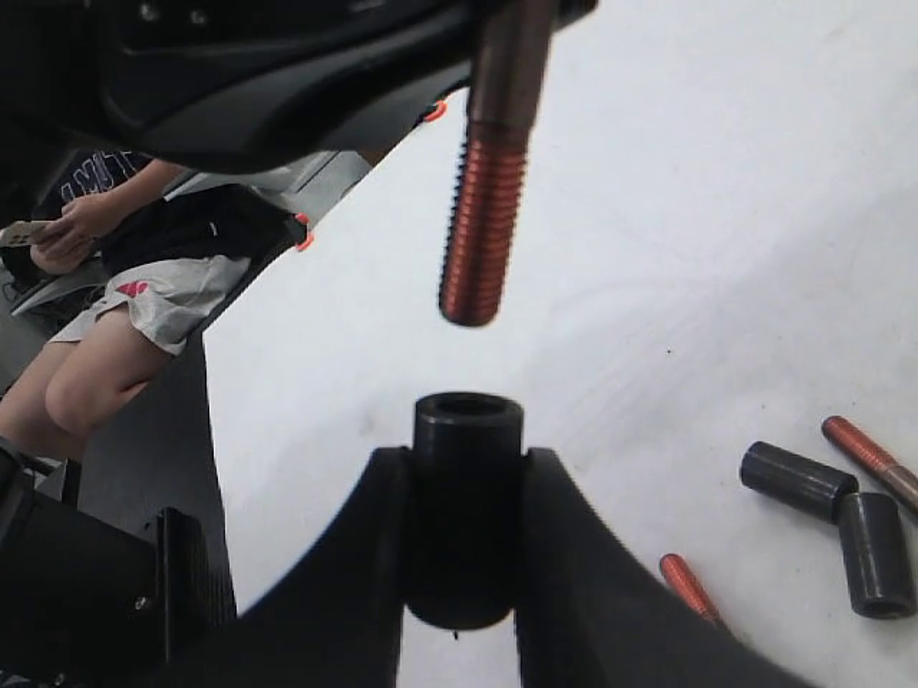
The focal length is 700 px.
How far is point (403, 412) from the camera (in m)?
0.412
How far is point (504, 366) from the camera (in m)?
0.383
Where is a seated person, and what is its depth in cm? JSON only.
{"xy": [129, 273], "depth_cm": 142.7}
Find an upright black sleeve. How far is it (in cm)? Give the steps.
Location: (468, 495)
Edges: (455, 631), (472, 393)
Size in the image = √((472 - 455)² + (631 - 393)²) = 239 px
True size ≈ 3.7 cm
Depth = focal length · true size / size in the image = 700 · 3.7 / 239 = 10.8 cm
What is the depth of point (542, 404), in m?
0.349
